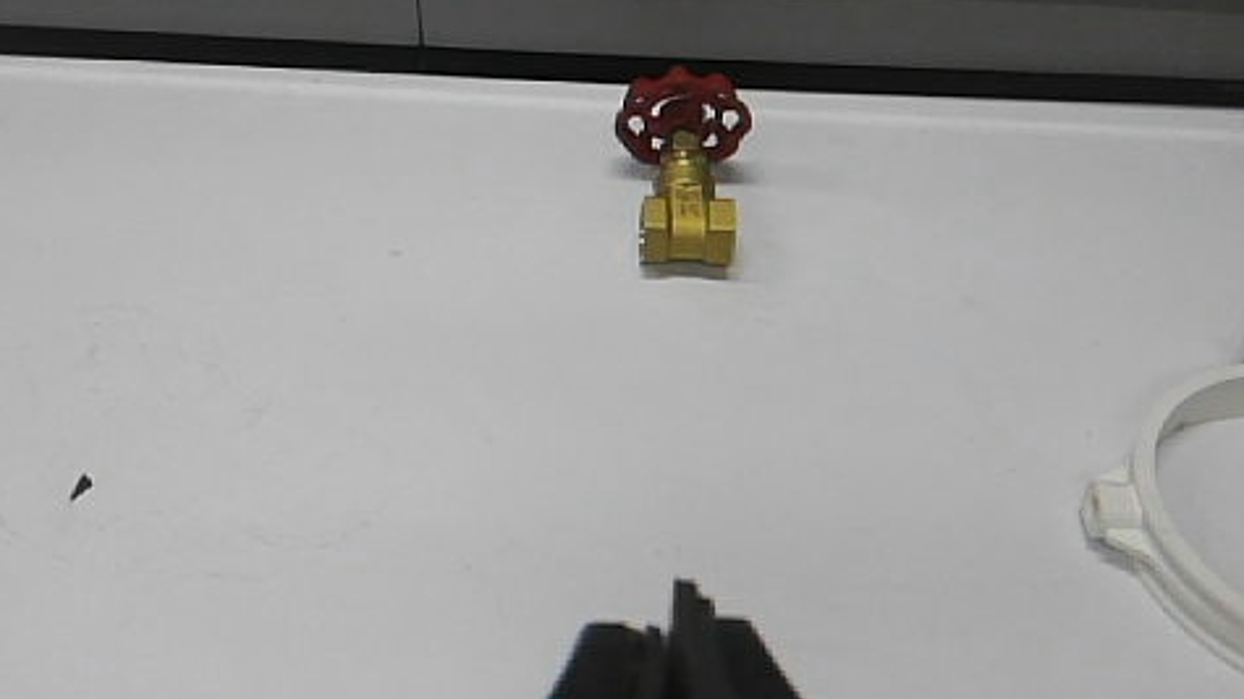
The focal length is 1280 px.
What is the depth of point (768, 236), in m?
0.493
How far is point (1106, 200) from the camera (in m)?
0.523
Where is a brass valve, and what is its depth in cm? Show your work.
Location: (687, 121)
Edges: (677, 264), (685, 68)
Apparent span = sqrt((685 - 677)^2 + (264 - 68)^2) = 196 px
Real span: about 7.5 cm
Depth = focal length * real span / apparent span = 1280 * 7.5 / 196 = 49.0 cm
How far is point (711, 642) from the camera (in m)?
0.119
